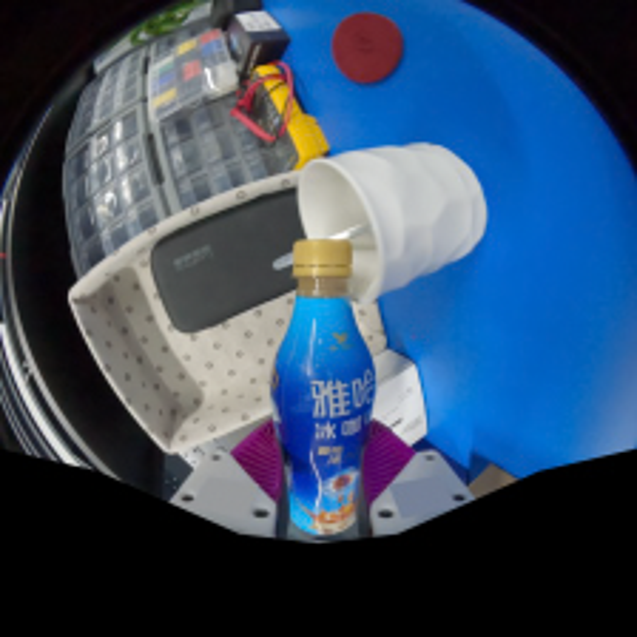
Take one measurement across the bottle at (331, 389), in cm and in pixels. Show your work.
Actual size ≈ 4.5 cm
Edges: (271, 389), (373, 389)
Apparent size = 373 − 271 = 102 px
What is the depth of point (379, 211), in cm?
8.9
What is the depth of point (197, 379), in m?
0.324
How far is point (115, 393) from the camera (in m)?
0.310
